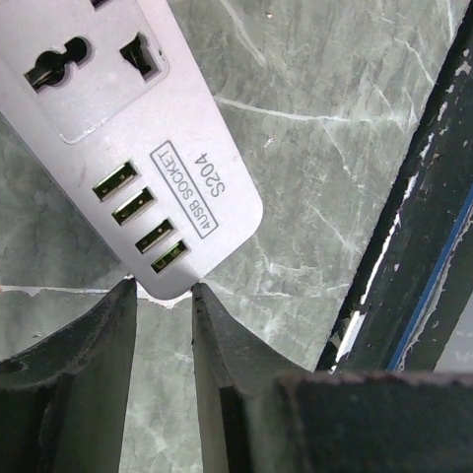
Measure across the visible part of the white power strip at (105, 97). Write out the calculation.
Real size: about 4.7 cm
Opposite edges: (36, 155), (182, 35)
Size in the image = sqrt((182 - 36)^2 + (155 - 35)^2) = 189 px
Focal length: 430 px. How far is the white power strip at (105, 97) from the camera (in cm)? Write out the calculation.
Distance = focal length * real size / size in the image = 430 * 4.7 / 189 = 10.7 cm
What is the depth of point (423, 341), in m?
0.29
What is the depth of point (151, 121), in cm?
11.2
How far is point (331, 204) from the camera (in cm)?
20.5
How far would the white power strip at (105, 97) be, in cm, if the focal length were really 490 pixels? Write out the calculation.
Distance = focal length * real size / size in the image = 490 * 4.7 / 189 = 12.2 cm
